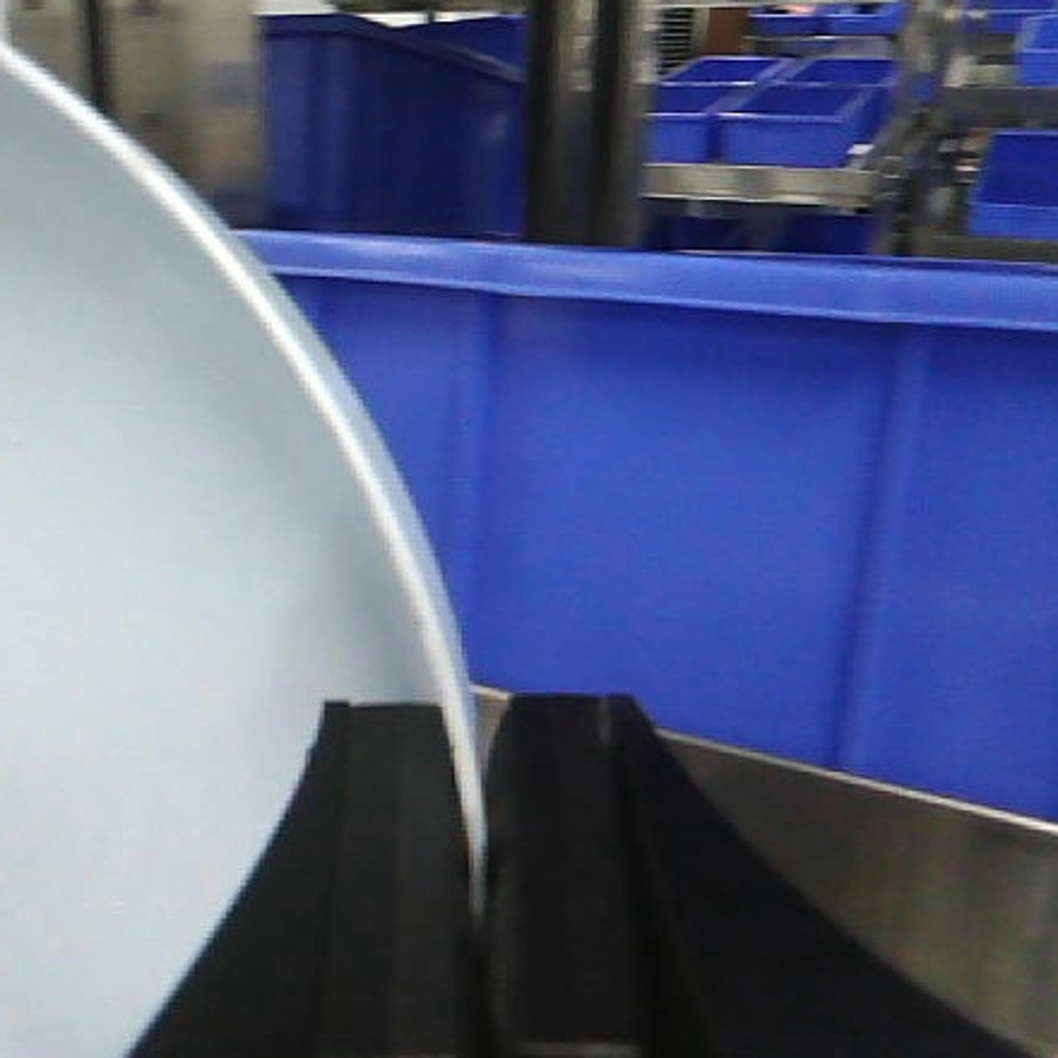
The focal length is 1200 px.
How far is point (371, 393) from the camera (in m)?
0.413
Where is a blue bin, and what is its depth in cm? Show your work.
Location: (888, 520)
Opposite edges: (736, 741), (757, 256)
Apparent span = √((757 - 736)² + (741 - 256)²) = 485 px
True span ≈ 15.2 cm
Depth = focal length · true span / apparent span = 1200 · 15.2 / 485 = 37.6 cm
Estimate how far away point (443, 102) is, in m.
1.018
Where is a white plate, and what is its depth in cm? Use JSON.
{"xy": [61, 532], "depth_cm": 15.5}
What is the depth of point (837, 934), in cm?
7.7
